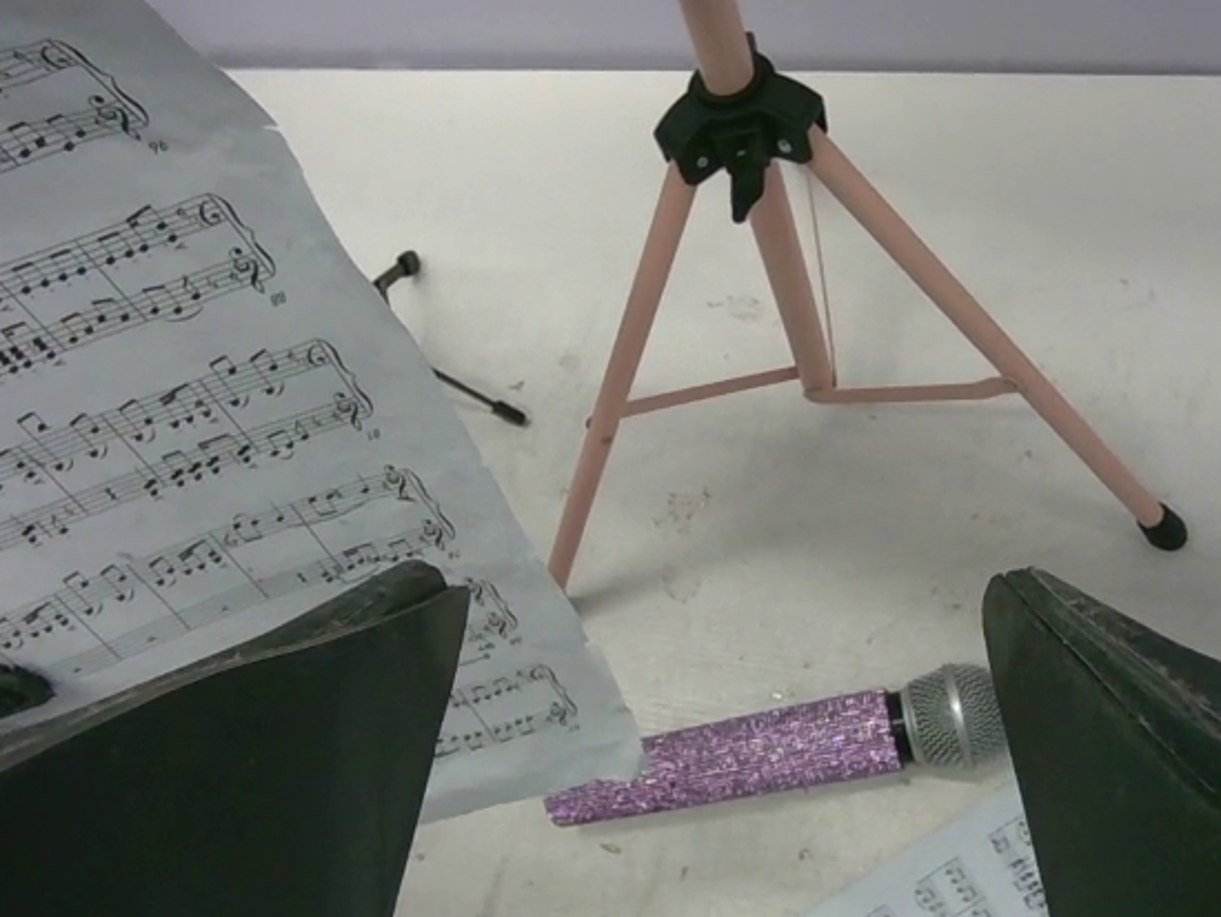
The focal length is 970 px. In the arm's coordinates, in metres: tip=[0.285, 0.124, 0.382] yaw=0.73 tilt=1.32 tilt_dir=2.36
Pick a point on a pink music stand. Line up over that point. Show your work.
Pink music stand: at (740, 123)
Going straight down, the gripper lands at: (897, 803)
Error right in the picture ~ -0.022 m
Error up in the picture ~ 0.206 m
Picture right, in the arm's axes = (cos(yaw), sin(yaw)) = (cos(0.73), sin(0.73)) = (0.745, 0.667)
Picture up, in the arm's axes = (-sin(yaw), cos(yaw)) = (-0.667, 0.745)
Move = error right * picture right + error up * picture up = -0.022 * (0.745, 0.667) + 0.206 * (-0.667, 0.745) = (-0.154, 0.139) m
New position = tip + move = (0.285, 0.124) + (-0.154, 0.139) = (0.131, 0.263) m
Distance to move = sqrt((-0.154)**2 + 0.139**2) = 0.207 m
Lined up to begin with (within 0.02 m)? 0.207 >= 0.02, so no
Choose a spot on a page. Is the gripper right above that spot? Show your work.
Page: at (138, 438)
Going straight down, the gripper lands at: (897, 803)
Error right in the picture ~ -0.152 m
Error up in the picture ~ 0.055 m
Picture right, in the arm's axes = (cos(yaw), sin(yaw)) = (cos(0.73), sin(0.73)) = (0.745, 0.667)
Picture up, in the arm's axes = (-sin(yaw), cos(yaw)) = (-0.667, 0.745)
Move = error right * picture right + error up * picture up = -0.152 * (0.745, 0.667) + 0.055 * (-0.667, 0.745) = (-0.150, -0.060) m
New position = tip + move = (0.285, 0.124) + (-0.150, -0.060) = (0.135, 0.064) m
Distance to move = sqrt((-0.150)**2 + (-0.060)**2) = 0.162 m
Lined up (within 0.02 m)? 0.162 >= 0.02, so no
